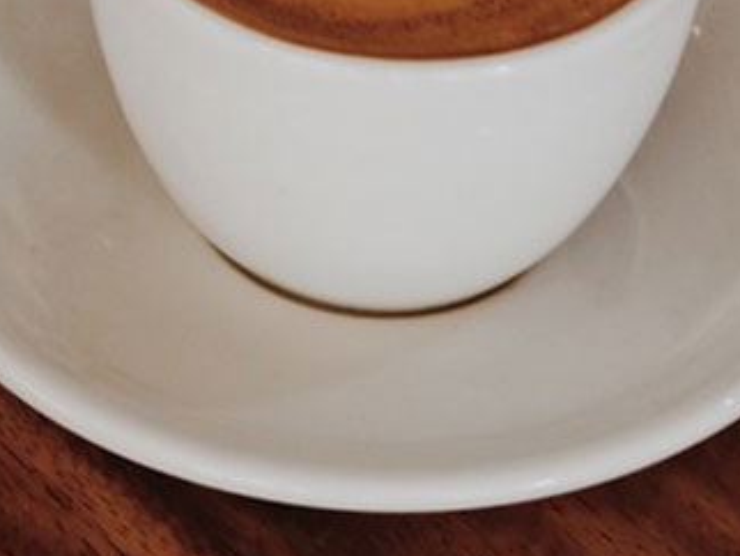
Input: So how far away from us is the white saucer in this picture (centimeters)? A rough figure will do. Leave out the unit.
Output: 45
